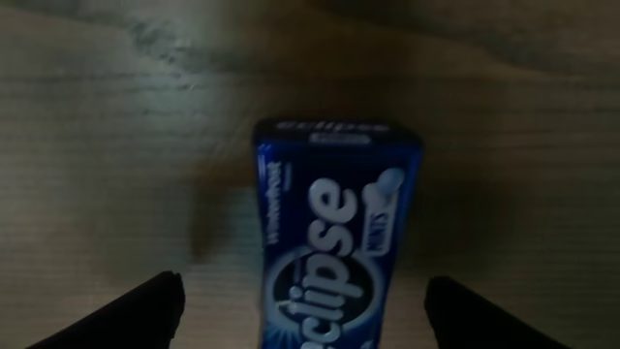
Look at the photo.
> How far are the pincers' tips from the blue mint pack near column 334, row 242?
0.031 meters
